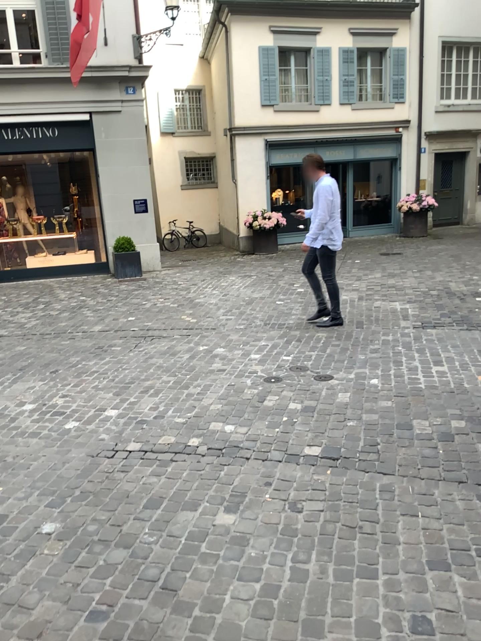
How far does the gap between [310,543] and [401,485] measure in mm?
699

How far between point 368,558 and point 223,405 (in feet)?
6.28

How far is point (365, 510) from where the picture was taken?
2650mm

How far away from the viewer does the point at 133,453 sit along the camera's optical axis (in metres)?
3.40

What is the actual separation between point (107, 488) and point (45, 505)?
0.34 metres

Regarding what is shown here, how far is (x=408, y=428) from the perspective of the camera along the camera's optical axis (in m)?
3.47

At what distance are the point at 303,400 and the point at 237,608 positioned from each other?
6.86 feet

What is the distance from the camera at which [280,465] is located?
124 inches

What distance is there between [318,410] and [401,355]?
1.36 metres

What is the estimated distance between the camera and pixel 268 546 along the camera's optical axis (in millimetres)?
2424

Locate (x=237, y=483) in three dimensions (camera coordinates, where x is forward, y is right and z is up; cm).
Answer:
(299, -1, -96)

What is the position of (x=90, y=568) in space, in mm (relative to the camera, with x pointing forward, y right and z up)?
(2330, -655, -1120)

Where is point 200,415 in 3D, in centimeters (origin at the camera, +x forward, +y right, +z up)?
(391, -29, -75)

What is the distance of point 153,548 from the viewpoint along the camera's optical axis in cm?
245

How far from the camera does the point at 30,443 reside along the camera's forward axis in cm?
362

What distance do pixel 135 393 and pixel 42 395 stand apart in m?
0.79

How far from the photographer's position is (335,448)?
10.9ft

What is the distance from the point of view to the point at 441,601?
2.05m
